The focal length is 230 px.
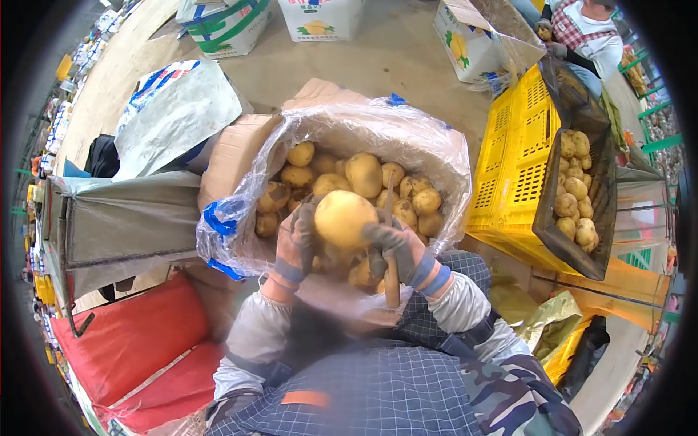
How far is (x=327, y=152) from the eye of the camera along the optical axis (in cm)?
64.0

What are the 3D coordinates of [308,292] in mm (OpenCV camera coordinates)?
(-97, 153, 467)

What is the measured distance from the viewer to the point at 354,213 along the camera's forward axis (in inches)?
11.73

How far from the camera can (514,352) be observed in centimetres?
23.2

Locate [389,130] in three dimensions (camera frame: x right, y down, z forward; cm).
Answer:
(7.5, -19.1, 43.5)

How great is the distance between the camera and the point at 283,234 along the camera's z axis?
0.322 m

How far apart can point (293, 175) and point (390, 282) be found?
0.379 metres

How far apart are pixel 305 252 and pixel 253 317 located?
5.38 inches

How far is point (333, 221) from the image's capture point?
29.9cm

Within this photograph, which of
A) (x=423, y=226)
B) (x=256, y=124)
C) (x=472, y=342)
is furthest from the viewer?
(x=423, y=226)

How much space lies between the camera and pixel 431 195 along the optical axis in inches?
18.04

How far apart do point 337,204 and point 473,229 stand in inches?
21.49

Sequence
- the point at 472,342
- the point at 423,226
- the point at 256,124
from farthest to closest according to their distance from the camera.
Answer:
the point at 423,226
the point at 256,124
the point at 472,342

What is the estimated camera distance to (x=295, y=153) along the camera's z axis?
0.538 metres

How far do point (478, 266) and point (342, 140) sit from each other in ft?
1.319

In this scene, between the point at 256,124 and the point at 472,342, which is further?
the point at 256,124

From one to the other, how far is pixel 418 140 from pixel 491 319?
373 mm

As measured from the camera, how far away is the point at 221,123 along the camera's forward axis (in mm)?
466

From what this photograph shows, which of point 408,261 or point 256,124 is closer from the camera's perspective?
point 408,261

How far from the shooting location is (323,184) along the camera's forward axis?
56.4 centimetres

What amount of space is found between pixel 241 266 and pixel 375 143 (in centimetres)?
38.8

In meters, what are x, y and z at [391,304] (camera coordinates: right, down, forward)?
(0.064, 0.137, 0.355)
